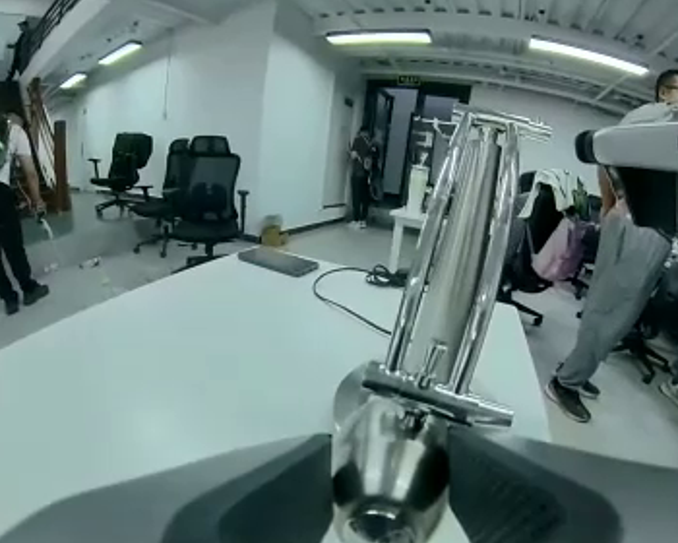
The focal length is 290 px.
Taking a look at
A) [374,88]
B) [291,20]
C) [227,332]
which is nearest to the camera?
[227,332]

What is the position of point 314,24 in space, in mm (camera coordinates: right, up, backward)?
(-459, 3406, -3443)

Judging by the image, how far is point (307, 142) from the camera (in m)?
4.181

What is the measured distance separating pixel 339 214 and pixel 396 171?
1387mm

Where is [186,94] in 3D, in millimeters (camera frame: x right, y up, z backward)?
(-2185, 2451, -3661)

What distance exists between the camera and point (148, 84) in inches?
153.70

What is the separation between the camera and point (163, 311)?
0.403 m

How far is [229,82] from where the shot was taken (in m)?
3.341

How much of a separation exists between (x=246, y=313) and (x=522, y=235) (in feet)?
6.633

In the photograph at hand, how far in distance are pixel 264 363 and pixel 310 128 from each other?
4.426 meters

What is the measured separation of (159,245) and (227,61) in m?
2.415

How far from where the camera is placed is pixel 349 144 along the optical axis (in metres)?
5.299

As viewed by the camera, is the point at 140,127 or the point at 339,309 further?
the point at 140,127

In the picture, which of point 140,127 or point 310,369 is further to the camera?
point 140,127

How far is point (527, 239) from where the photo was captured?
1.787 m

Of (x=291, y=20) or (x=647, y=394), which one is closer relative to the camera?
(x=647, y=394)

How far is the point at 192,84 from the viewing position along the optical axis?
3583 mm

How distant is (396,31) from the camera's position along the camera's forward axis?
2.797 meters

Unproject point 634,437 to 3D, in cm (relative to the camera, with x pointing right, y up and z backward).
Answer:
(161.8, -94.1, -98.5)

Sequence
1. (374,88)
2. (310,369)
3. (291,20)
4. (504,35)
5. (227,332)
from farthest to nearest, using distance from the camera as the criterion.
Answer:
(374,88) → (291,20) → (504,35) → (227,332) → (310,369)

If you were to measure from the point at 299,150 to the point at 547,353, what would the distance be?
12.779 feet

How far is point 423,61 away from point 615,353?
520.3 centimetres

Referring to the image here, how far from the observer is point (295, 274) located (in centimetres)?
55.2
